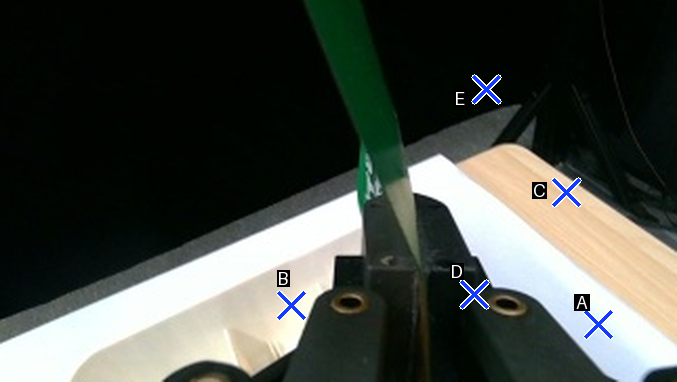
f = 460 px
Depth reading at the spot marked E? The spot marked E has a depth from the camera of 127.6cm.
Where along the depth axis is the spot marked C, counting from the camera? Judging by eye, the spot marked C is 48.4cm from the camera.
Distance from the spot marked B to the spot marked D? The spot marked B lies at a distance from the spot marked D of about 28.5cm.
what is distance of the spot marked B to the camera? Seen from the camera, the spot marked B lies at a depth of 34.3cm.
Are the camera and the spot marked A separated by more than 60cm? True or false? false
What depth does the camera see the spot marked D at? The photo places the spot marked D at a depth of 7.2cm.
